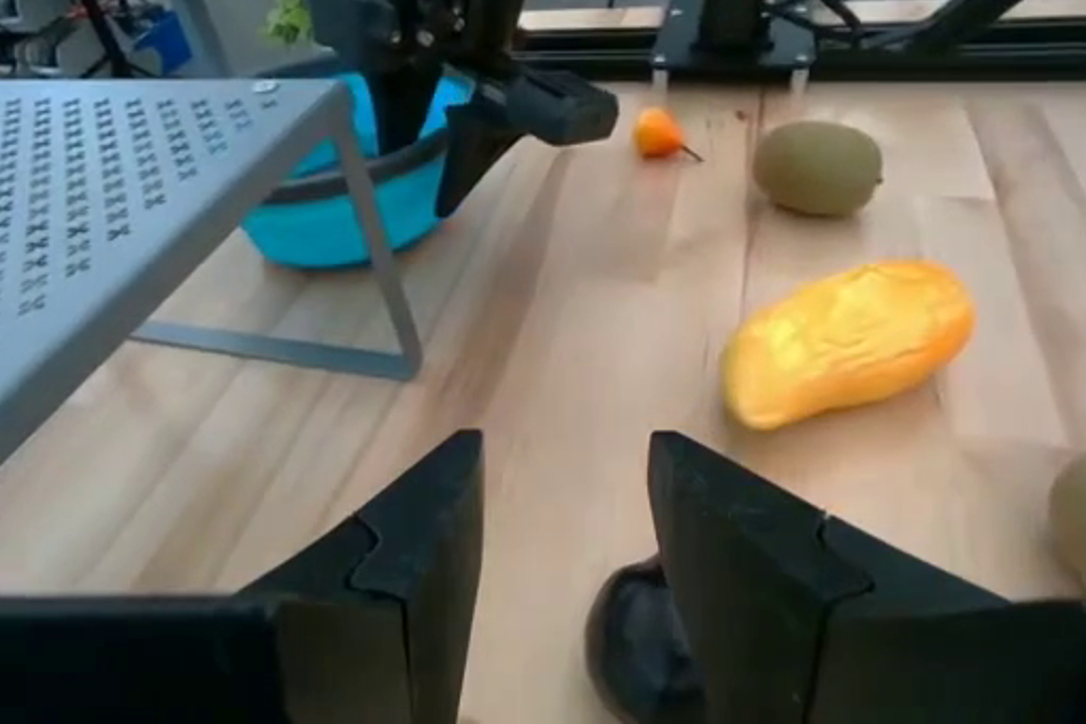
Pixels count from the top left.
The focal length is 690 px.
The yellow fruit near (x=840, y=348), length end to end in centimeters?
Estimated 11.1 centimetres.
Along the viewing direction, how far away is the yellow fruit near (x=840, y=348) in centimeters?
Its depth is about 28.1 centimetres.
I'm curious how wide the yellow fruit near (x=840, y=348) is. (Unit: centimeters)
My estimate is 5.5 centimetres.
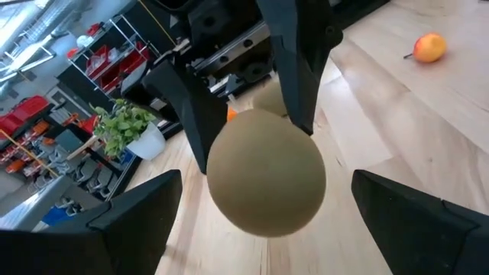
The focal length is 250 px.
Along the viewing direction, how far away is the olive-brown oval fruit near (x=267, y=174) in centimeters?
Its depth is about 8.8 centimetres.
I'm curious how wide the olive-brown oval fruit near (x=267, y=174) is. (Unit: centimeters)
My estimate is 4.8 centimetres.
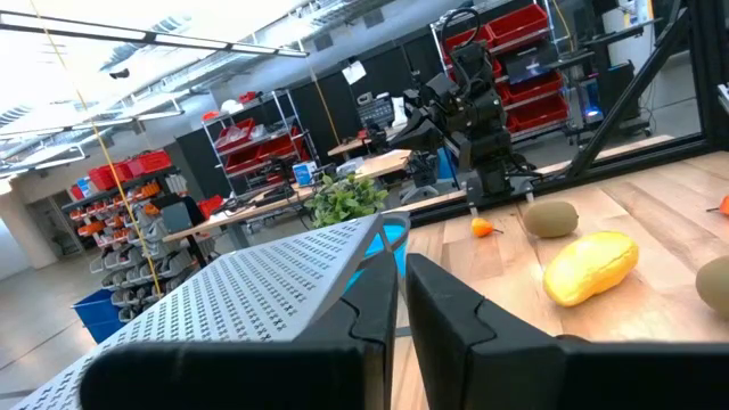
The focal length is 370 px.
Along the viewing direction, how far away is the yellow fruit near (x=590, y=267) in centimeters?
Its depth is about 37.8 centimetres.
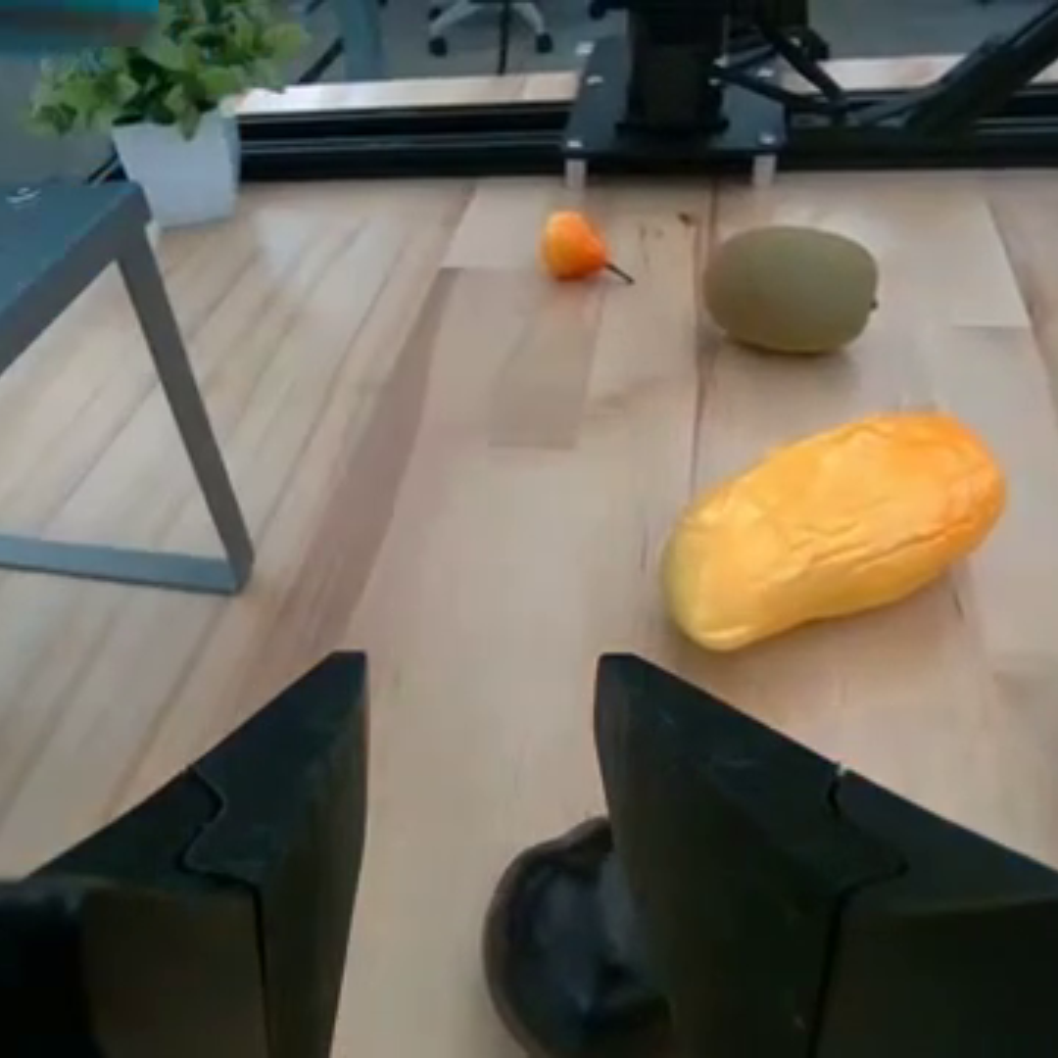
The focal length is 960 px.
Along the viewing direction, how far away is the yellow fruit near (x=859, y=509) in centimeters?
Its depth is about 28.6 centimetres.
